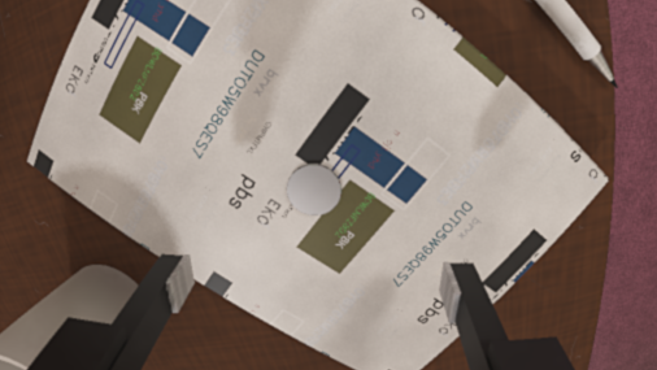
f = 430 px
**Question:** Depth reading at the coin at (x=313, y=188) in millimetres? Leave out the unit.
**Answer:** 177

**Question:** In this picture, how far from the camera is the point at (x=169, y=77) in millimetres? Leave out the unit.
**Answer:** 163

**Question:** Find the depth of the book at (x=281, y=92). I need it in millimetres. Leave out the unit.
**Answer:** 164

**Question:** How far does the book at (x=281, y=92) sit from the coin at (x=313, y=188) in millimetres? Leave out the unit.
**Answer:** 41

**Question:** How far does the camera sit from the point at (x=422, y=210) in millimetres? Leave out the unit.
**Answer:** 180

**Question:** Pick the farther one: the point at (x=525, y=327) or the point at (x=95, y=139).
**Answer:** point at (x=525, y=327)

